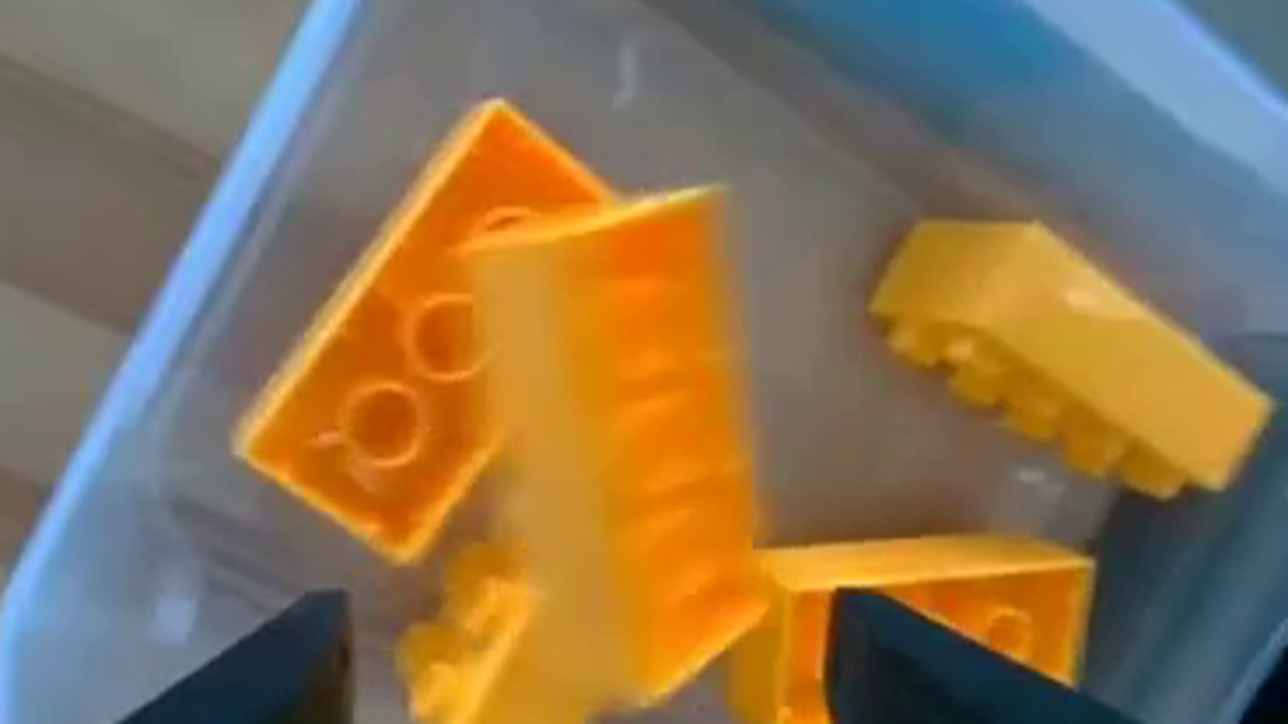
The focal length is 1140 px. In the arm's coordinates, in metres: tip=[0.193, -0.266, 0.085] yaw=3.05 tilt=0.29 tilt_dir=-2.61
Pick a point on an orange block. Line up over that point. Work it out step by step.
Orange block: pixel (369, 428)
Spot straight below the gripper: (466, 492)
Offset right in the image ≈ -0.014 m
Offset up in the image ≈ 0.011 m
Image right, in the arm's axes = (cos(yaw), sin(yaw)) = (cos(3.05), sin(3.05)) = (-0.996, 0.091)
Image up, in the arm's axes = (-sin(yaw), cos(yaw)) = (-0.091, -0.996)
Move = offset right * image right + offset up * image up = -0.014 * (-0.996, 0.091) + 0.011 * (-0.091, -0.996) = (0.013, -0.012) m
New position = tip + move = (0.193, -0.266) + (0.013, -0.012) = (0.206, -0.278) m
Length of the move = sqrt(0.013^2 + (-0.012)^2) = 0.018 m
Lined up before moving (within 0.02 m)? 0.018 < 0.02, so yes
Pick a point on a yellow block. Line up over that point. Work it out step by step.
Yellow block: pixel (1006, 313)
Spot straight below the gripper: (466, 492)
Offset right in the image ≈ 0.094 m
Offset up in the image ≈ 0.026 m
Image right, in the arm's axes = (cos(yaw), sin(yaw)) = (cos(3.05), sin(3.05)) = (-0.996, 0.091)
Image up, in the arm's axes = (-sin(yaw), cos(yaw)) = (-0.091, -0.996)
Move = offset right * image right + offset up * image up = 0.094 * (-0.996, 0.091) + 0.026 * (-0.091, -0.996) = (-0.096, -0.017) m
New position = tip + move = (0.193, -0.266) + (-0.096, -0.017) = (0.097, -0.283) m
Length of the move = sqrt((-0.096)^2 + (-0.017)^2) = 0.097 m
Lined up before moving (within 0.02 m)? 0.097 >= 0.02, so no
